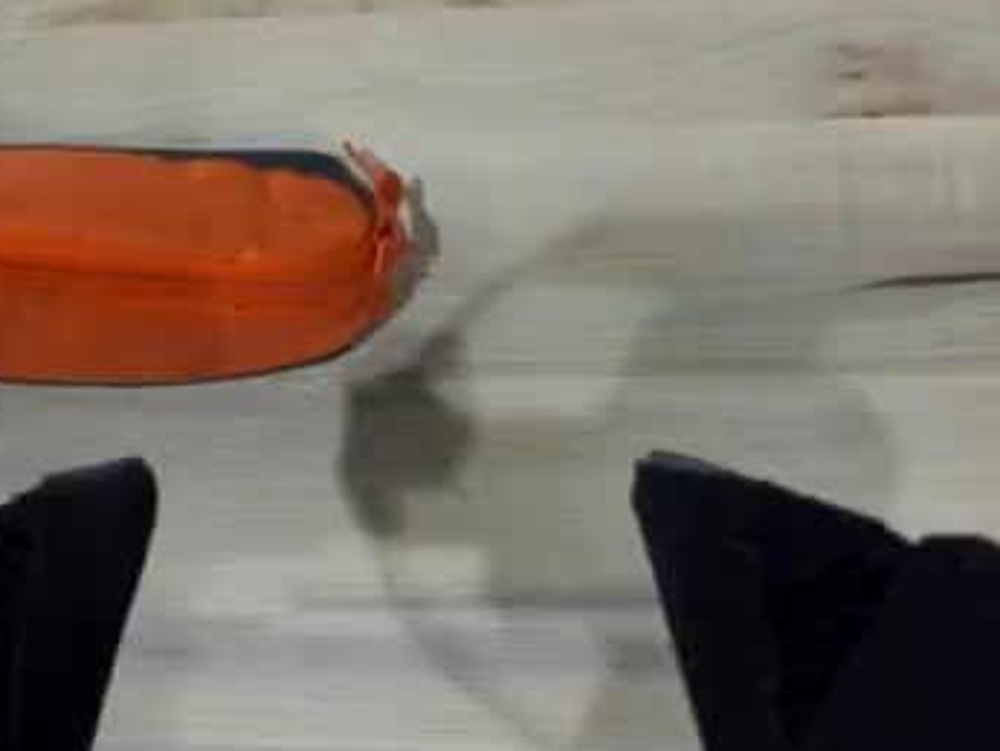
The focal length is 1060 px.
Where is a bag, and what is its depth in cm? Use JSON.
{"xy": [42, 265], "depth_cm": 32.0}
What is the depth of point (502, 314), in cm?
39.5
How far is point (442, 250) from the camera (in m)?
0.396
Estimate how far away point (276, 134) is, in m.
0.399
